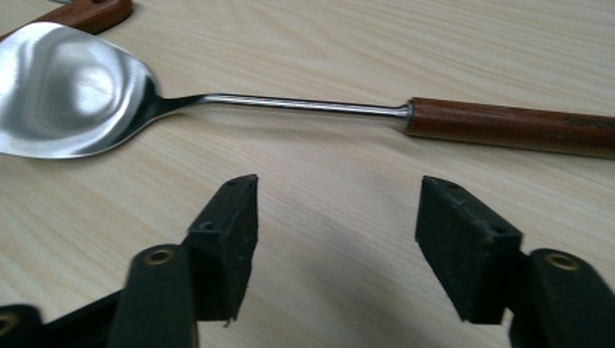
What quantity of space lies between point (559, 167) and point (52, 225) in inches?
9.07

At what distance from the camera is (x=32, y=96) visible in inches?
6.12

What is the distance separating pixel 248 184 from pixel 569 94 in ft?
0.592

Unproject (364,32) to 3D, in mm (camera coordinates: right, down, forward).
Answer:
(36, -89, 198)

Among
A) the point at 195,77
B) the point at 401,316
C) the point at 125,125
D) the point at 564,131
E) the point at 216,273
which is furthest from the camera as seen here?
the point at 195,77

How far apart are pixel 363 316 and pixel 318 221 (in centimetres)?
4.1

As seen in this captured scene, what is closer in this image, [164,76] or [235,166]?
[235,166]

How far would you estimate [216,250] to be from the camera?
0.064 m

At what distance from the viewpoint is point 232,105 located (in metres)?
0.161

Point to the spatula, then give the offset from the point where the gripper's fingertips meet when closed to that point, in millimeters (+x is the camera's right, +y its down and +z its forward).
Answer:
(305, 105), offset (-10, -41, 45)

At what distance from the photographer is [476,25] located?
197 mm

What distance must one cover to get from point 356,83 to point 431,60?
0.158 feet

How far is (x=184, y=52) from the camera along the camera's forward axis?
0.193 metres

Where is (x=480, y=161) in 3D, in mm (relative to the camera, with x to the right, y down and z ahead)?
(81, -6, 147)

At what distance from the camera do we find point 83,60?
0.538 feet

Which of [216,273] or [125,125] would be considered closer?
[216,273]

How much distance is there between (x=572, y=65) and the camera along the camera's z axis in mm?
178

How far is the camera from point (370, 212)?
0.447 ft
